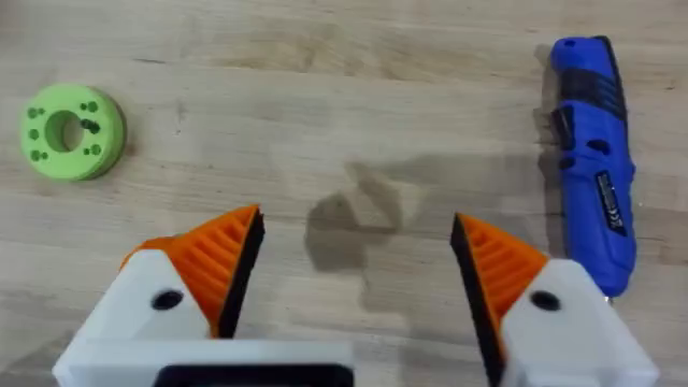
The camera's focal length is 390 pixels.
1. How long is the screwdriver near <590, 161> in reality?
about 0.202 metres
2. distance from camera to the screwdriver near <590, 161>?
about 0.302 metres
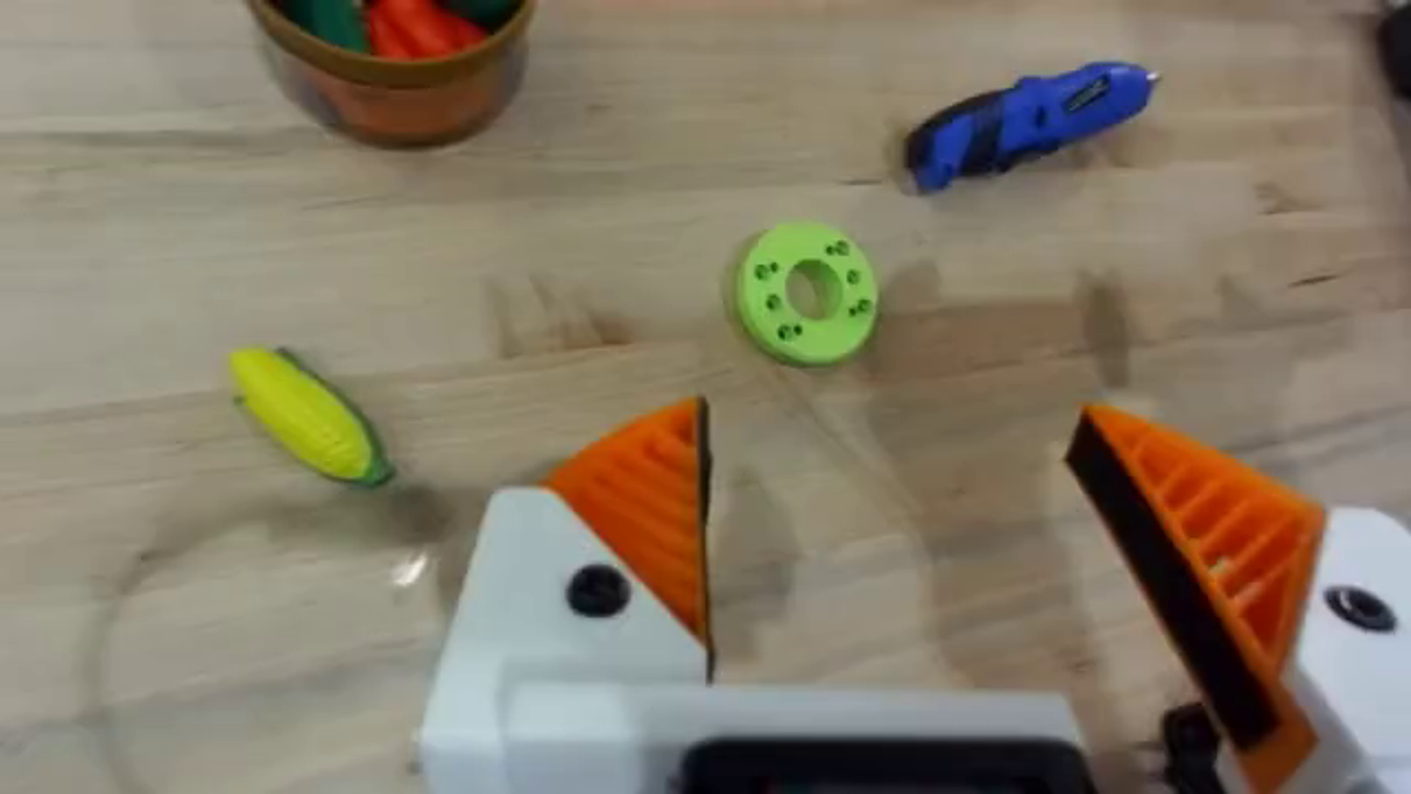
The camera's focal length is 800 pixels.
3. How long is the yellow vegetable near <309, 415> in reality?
about 0.095 metres
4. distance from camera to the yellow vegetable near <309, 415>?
about 0.380 metres
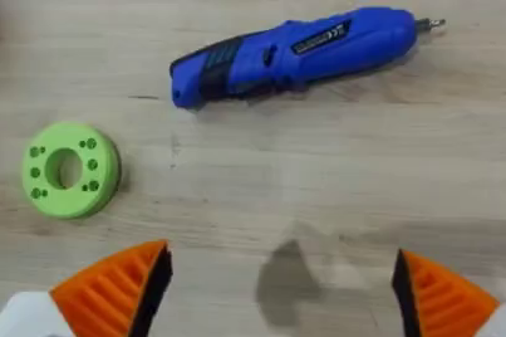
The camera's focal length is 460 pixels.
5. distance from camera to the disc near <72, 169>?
about 0.432 metres
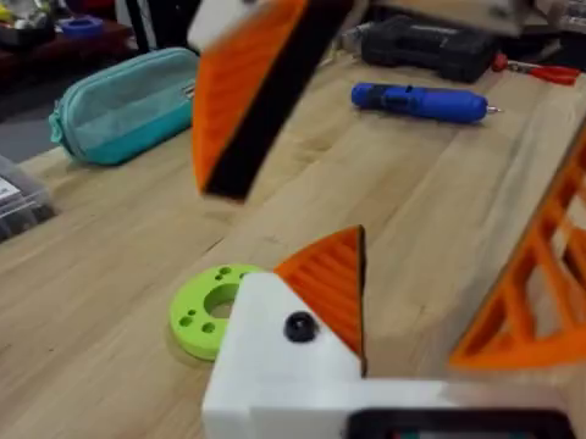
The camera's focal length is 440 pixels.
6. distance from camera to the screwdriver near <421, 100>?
about 0.657 metres
